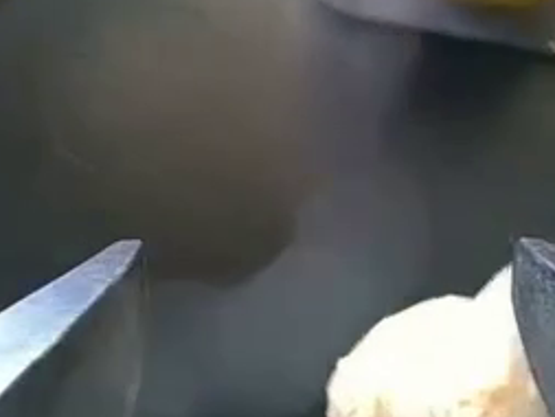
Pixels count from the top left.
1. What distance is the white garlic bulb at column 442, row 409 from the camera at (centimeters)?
11.2cm
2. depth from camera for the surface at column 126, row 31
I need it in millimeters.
219mm
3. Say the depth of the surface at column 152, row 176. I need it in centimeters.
18.9cm
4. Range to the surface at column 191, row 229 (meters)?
0.179m
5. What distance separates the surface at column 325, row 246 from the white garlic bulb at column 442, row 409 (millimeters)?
67mm
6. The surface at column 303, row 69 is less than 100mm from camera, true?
nope
